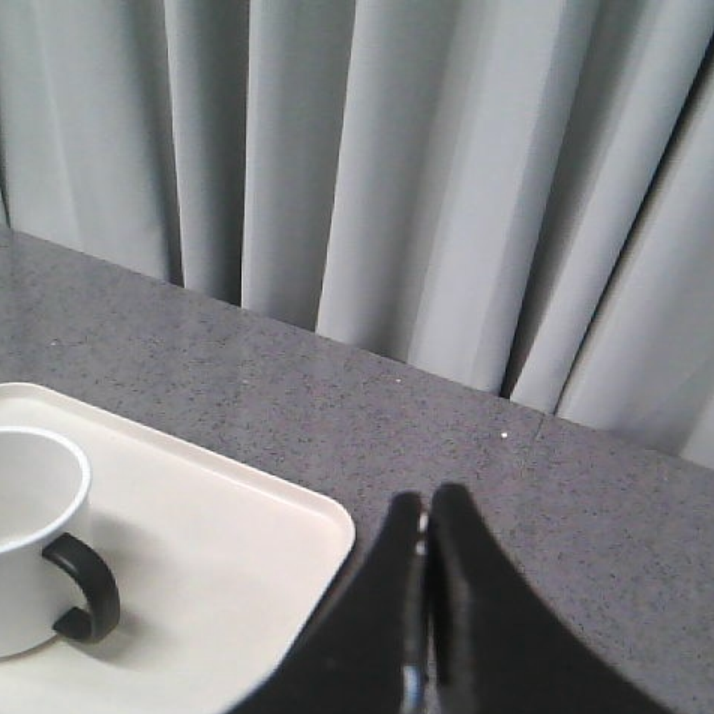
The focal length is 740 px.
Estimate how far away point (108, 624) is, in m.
0.372
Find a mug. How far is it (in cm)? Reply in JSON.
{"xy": [20, 480], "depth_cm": 42.4}
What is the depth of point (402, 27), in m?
0.555
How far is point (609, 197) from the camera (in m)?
0.550
